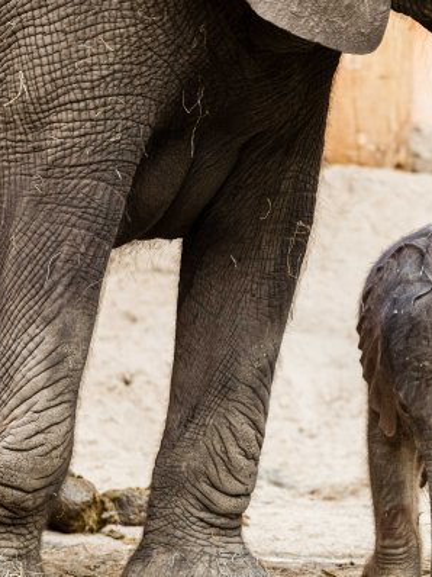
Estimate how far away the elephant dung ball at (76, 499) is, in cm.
1785.9
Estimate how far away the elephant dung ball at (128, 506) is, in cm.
1873.4
